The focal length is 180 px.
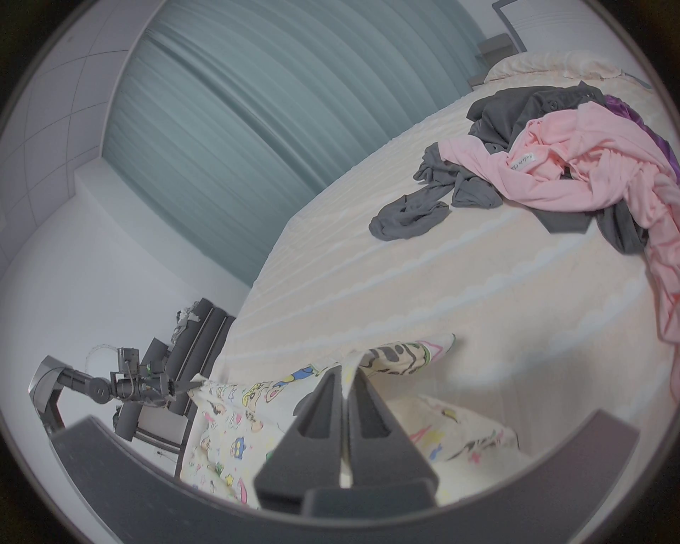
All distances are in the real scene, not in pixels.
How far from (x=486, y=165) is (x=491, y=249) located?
120 millimetres

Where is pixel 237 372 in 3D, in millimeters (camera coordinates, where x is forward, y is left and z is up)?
(378, 250, -243)

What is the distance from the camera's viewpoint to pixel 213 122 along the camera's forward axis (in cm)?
100.3

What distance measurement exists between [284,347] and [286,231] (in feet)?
2.841

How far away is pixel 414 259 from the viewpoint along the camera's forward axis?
23.6 cm

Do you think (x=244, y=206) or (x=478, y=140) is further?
(x=244, y=206)

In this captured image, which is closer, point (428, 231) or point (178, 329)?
point (428, 231)

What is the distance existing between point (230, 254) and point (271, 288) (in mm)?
1741

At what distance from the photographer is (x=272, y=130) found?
1.069m

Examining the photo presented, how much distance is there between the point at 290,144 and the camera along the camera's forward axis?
3.741 feet

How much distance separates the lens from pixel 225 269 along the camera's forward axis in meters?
2.094

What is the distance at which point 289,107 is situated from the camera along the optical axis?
959mm

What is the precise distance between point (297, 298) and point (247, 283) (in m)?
2.150

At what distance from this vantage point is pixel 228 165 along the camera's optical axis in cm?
126.5

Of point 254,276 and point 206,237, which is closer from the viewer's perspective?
point 206,237

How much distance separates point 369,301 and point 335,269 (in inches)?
5.24

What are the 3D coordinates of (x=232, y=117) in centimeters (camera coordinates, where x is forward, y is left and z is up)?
(99.1, 80.0, 116.4)

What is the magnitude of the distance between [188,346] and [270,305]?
1.649m

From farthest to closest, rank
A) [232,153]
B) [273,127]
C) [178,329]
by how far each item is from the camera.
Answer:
[178,329]
[232,153]
[273,127]

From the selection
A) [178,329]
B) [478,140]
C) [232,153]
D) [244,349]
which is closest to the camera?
[478,140]

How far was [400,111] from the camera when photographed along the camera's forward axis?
3.065 feet

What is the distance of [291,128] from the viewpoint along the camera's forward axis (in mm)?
1061

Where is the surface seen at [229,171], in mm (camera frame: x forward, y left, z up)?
(1308, 947, 865)
